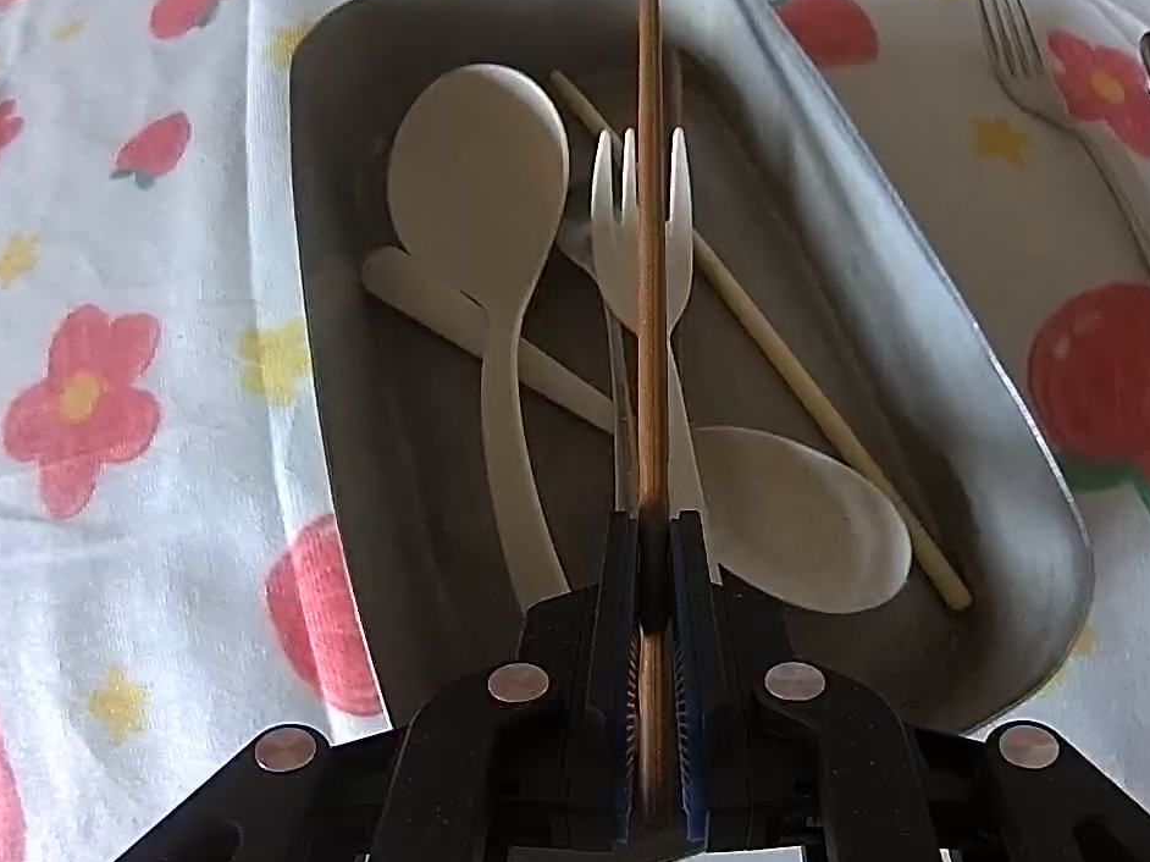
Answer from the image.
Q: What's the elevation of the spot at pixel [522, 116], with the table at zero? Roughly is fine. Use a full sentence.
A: Measured up from the table, the spot at pixel [522, 116] is at 3 centimeters.
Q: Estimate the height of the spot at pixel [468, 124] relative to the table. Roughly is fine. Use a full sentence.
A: Relative to the table, the height of the spot at pixel [468, 124] is 3 centimeters.
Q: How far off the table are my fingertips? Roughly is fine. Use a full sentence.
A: To bring its tips level with the table, the hand must descend 4 centimeters.
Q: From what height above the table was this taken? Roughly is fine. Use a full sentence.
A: The camera is 17 centimeters above the table.
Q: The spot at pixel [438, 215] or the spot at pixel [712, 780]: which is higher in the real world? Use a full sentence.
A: Of the spot at pixel [438, 215] and the spot at pixel [712, 780], the spot at pixel [712, 780] is higher.
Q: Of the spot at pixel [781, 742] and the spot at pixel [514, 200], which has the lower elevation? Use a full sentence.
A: The one that's lower is the spot at pixel [514, 200].
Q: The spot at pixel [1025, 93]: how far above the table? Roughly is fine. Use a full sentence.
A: The spot at pixel [1025, 93] is 0 centimeters above the table.
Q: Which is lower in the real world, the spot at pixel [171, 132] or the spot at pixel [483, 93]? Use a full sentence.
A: The one that's lower is the spot at pixel [171, 132].
